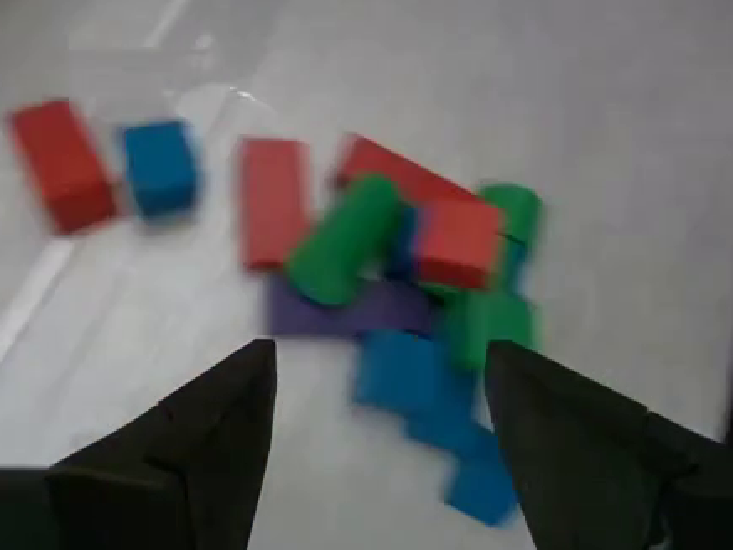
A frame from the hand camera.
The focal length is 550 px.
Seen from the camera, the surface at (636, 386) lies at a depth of 30.5 centimetres.
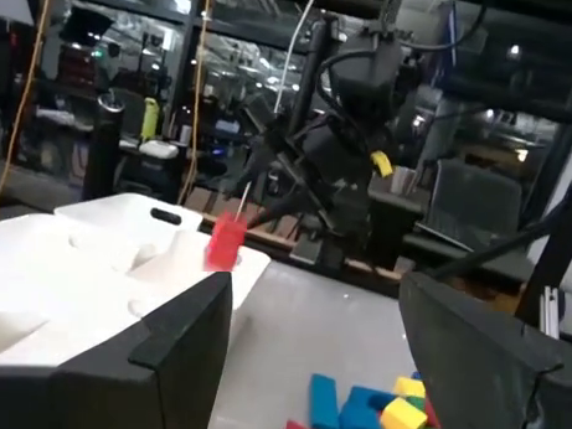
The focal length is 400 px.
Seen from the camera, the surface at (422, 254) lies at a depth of 109.1 centimetres.
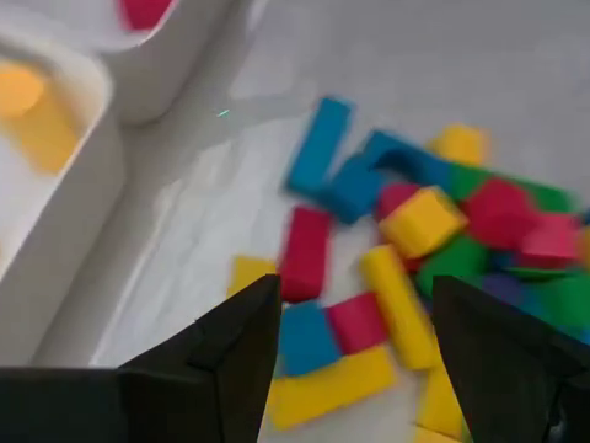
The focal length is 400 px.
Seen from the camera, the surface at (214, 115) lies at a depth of 28.2 centimetres.
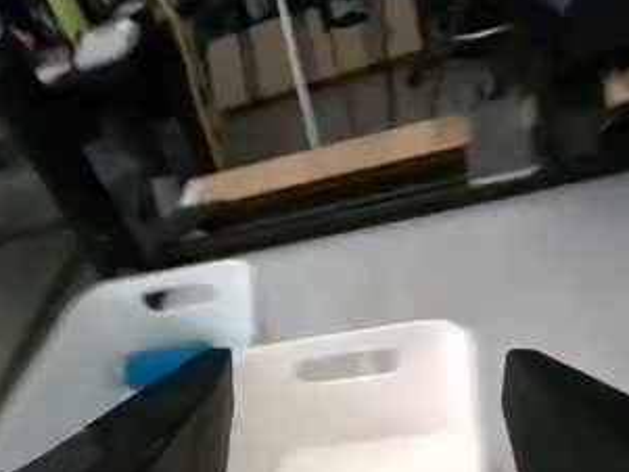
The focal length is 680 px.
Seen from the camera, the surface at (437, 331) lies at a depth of 33.7 centimetres.
